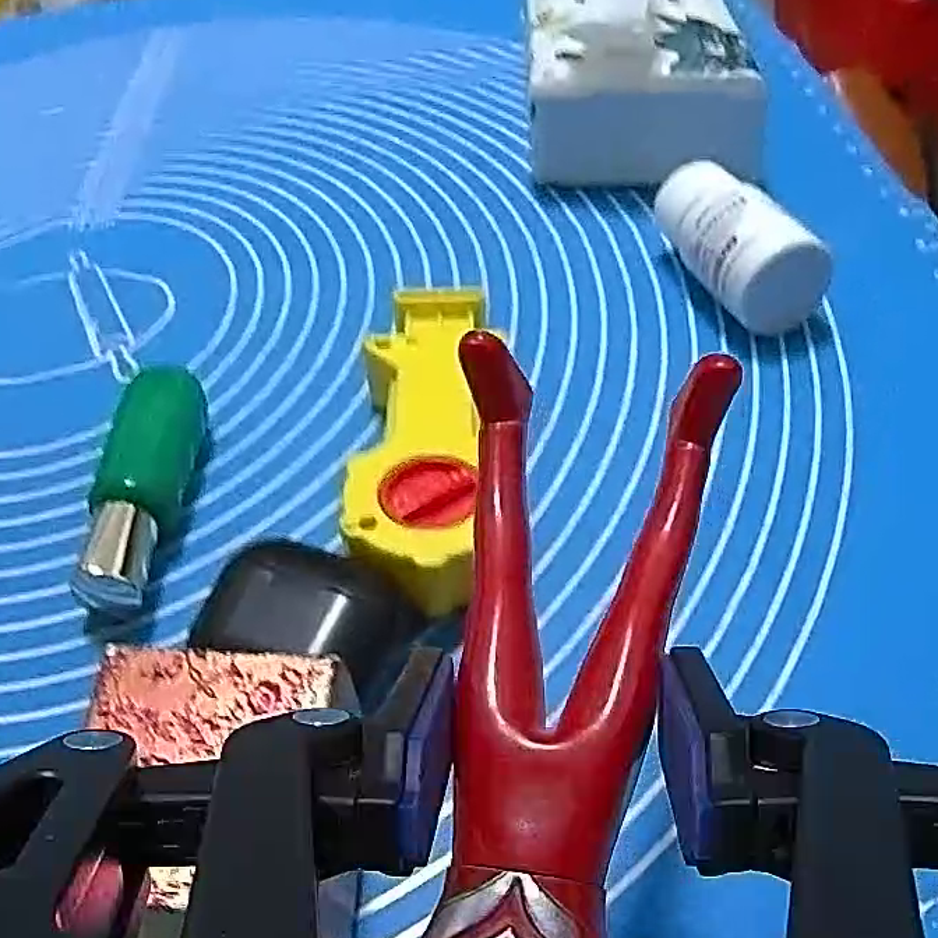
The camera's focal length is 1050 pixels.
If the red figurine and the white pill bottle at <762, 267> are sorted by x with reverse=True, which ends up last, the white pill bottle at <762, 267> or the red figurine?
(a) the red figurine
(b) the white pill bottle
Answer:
(a)
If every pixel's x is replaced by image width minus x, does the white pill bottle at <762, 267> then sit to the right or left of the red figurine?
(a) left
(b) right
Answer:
(a)
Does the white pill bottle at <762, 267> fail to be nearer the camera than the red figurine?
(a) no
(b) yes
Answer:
(b)
